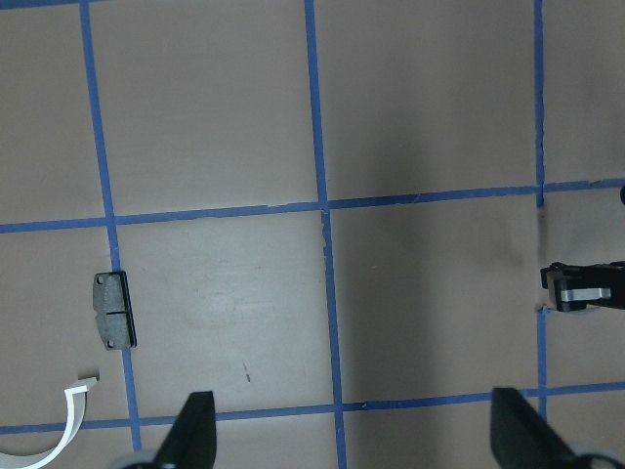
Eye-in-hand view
> What's the distance from my viewpoint to the spot at (527, 248)?
It's roughly 51.2 cm from the lens.
> How far apart are the spot at (29, 238) and the spot at (456, 81) in real space, point to point?
I'd say 50.2 cm.
> Let me know the depth of the spot at (456, 81).
Looks like 49.0 cm.
> the depth at the spot at (272, 270)?
Maybe 51.2 cm.
> Camera distance of the spot at (270, 241)?
That's 50.8 cm.
> How far from the camera would you say the spot at (29, 238) is?
About 50.5 cm.
> What depth would a depth sensor at the camera report for the spot at (605, 203)?
50.7 cm from the camera.
